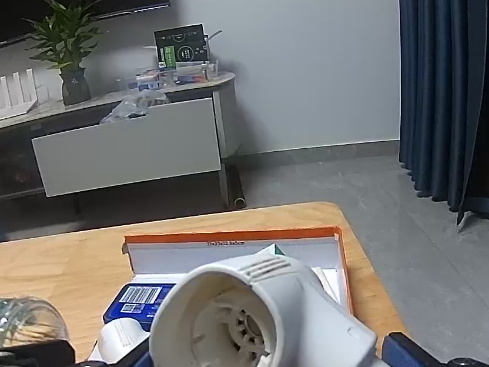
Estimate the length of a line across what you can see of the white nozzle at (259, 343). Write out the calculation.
Real span ~ 5.9 cm
Edges: (150, 332), (376, 356)
Span in the image = sqrt((376 - 150)**2 + (356 - 332)**2) = 227 px
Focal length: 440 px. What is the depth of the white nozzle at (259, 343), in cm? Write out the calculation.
Distance = focal length * real span / span in the image = 440 * 5.9 / 227 = 11.4 cm
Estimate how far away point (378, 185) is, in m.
1.596
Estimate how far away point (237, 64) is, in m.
1.602
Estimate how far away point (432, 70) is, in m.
1.280
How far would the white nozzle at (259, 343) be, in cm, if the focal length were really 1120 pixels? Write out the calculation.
Distance = focal length * real span / span in the image = 1120 * 5.9 / 227 = 29.1 cm
